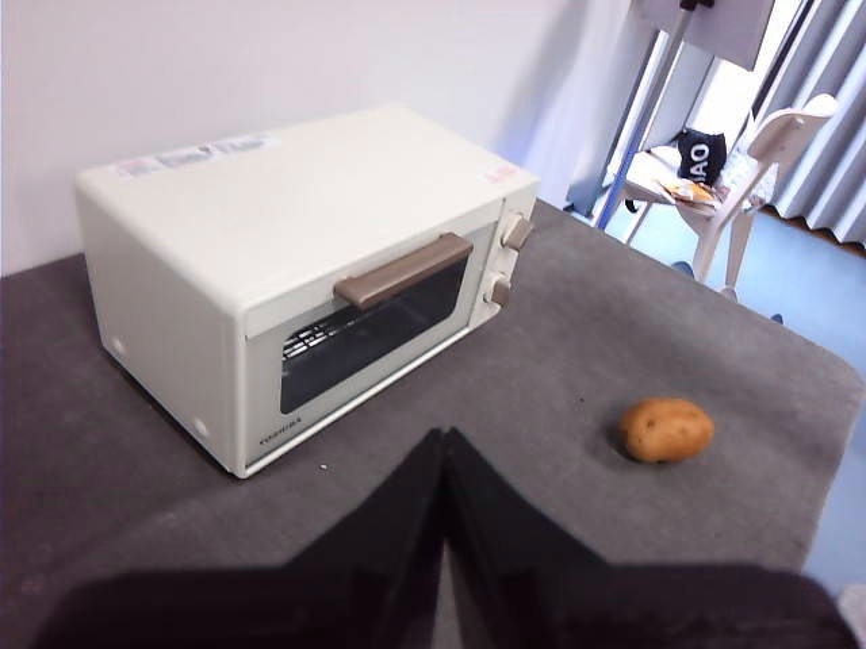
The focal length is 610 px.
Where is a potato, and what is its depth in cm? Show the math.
Location: (666, 429)
Opposite edges: (619, 430), (713, 430)
Size in pixels = 713 - 619 = 94 px
Physical size ≈ 9.1 cm
Depth = focal length * physical size / size in pixels = 610 * 9.1 / 94 = 59.1 cm
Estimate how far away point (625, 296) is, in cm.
85.7
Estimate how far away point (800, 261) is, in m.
2.788
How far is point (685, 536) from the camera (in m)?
0.560
